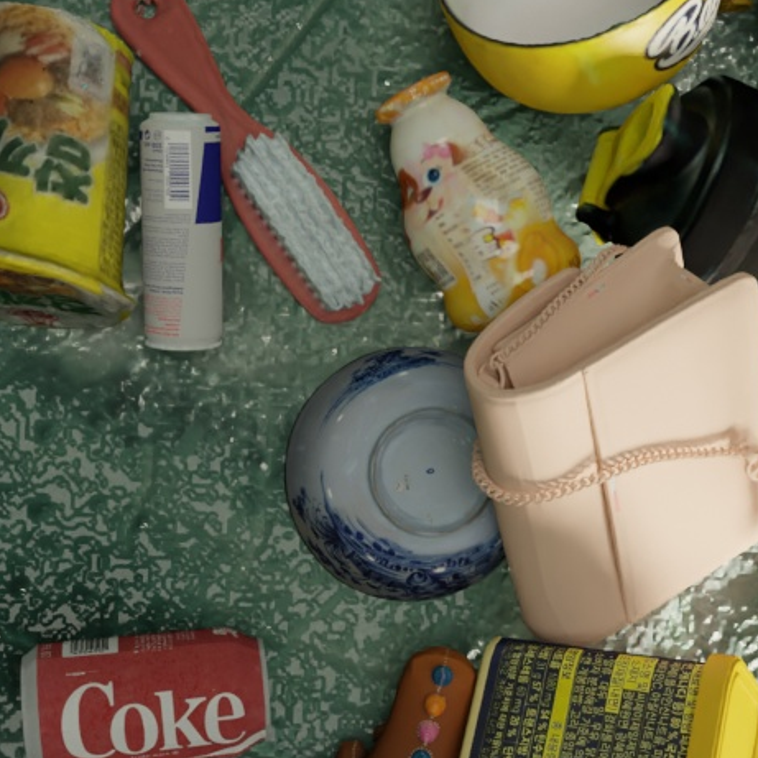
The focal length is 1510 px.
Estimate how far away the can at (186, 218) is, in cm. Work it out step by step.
Edges: (181, 112), (181, 351)
Physical span: about 9.8 cm
Apparent span = 351 - 112 = 239 px
Distance from the camera = focal length * physical span / apparent span = 1510 * 9.8 / 239 = 61.9 cm
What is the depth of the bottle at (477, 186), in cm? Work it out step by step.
Edges: (404, 88), (522, 295)
Physical span: about 10.0 cm
Apparent span = sqrt((522 - 404)^2 + (295 - 88)^2) = 238 px
Distance from the camera = focal length * physical span / apparent span = 1510 * 10.0 / 238 = 63.4 cm
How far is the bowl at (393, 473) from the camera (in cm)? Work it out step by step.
Edges: (393, 348), (393, 599)
Physical span: about 10.7 cm
Apparent span = 599 - 348 = 251 px
Distance from the camera = focal length * physical span / apparent span = 1510 * 10.7 / 251 = 64.4 cm
